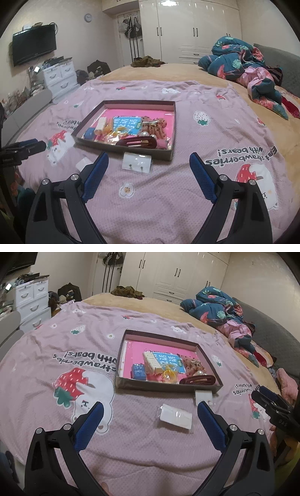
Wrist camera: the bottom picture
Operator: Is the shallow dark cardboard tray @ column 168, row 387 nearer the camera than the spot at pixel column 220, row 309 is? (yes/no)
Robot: Yes
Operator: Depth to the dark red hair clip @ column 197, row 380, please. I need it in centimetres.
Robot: Maybe 30.0 cm.
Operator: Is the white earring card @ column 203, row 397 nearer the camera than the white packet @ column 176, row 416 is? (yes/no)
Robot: No
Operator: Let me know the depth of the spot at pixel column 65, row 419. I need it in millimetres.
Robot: 160 mm, roughly.
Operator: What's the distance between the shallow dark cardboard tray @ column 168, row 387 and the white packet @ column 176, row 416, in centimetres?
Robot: Estimated: 7.3 cm.
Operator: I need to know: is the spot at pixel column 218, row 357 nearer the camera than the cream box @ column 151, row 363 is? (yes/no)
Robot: No
